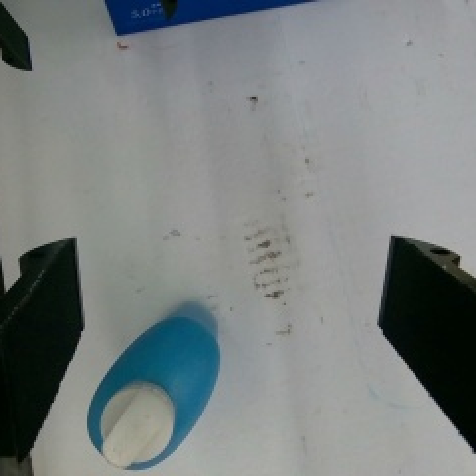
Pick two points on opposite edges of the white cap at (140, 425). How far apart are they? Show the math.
True size ≈ 3.3 cm
Edges: (102, 425), (173, 425)
Apparent size = 173 - 102 = 71 px
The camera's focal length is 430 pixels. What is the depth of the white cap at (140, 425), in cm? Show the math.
Depth = focal length · true size / apparent size = 430 · 3.3 / 71 = 20.0 cm
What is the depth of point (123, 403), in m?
0.195
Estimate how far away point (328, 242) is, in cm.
38.5
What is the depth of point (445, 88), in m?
0.393
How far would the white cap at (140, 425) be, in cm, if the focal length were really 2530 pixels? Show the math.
Depth = focal length · true size / apparent size = 2530 · 3.3 / 71 = 117.6 cm
